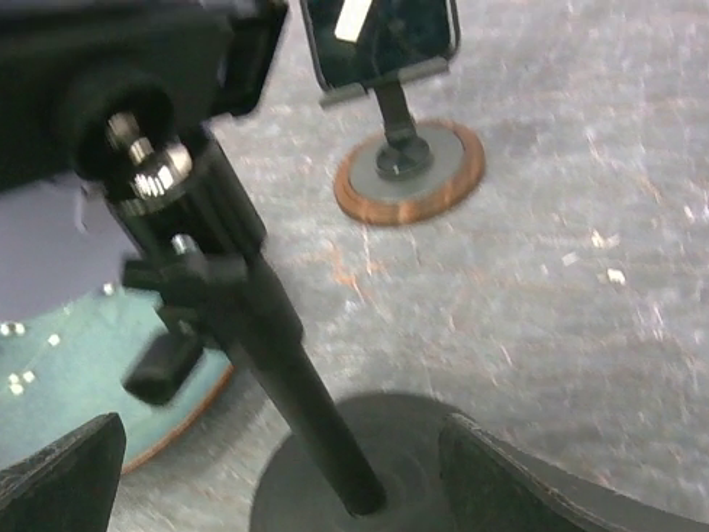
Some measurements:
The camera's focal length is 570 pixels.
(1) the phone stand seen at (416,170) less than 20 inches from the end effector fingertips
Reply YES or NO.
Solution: YES
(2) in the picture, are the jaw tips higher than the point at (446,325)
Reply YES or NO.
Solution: NO
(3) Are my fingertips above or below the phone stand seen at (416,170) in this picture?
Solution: below
